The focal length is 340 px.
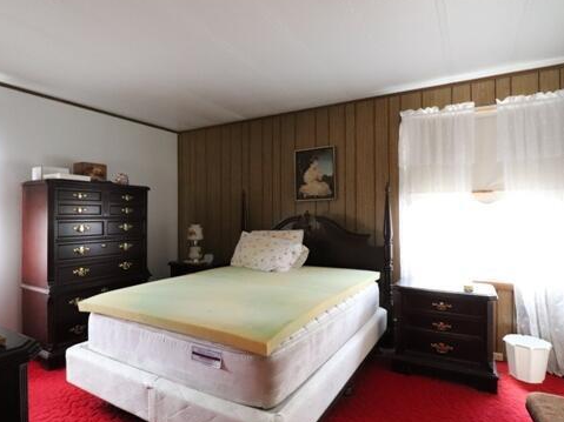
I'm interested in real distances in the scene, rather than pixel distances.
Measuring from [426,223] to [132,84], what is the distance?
2.90m

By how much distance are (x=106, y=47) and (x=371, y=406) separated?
9.85ft

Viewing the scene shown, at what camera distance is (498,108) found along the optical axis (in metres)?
3.04

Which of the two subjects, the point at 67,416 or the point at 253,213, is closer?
the point at 67,416

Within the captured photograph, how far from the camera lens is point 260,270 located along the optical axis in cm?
318

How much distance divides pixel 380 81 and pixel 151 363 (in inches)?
112

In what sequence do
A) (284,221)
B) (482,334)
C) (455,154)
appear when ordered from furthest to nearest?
(284,221), (455,154), (482,334)

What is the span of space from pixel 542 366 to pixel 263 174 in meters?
2.96

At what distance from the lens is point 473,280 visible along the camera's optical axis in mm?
3157

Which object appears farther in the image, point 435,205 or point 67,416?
point 435,205

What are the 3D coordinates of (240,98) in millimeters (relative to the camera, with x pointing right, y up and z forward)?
(-425, 1128, 3444)

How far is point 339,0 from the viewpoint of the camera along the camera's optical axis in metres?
1.96

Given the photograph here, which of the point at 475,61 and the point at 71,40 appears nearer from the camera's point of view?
the point at 71,40

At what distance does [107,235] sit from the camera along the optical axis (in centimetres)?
316

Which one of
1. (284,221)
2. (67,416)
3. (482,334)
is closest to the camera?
(67,416)

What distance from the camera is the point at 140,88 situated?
3.10m

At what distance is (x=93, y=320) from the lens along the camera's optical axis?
80.2 inches

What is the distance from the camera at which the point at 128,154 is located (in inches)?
158

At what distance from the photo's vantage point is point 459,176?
3.11 meters

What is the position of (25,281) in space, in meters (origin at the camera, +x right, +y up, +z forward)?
(-2.31, -0.64, 2.89)

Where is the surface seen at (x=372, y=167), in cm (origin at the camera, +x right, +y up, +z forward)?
(88, 43, 351)

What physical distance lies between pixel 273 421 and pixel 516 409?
5.77ft

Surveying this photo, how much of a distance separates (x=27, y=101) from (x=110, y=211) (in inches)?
48.8
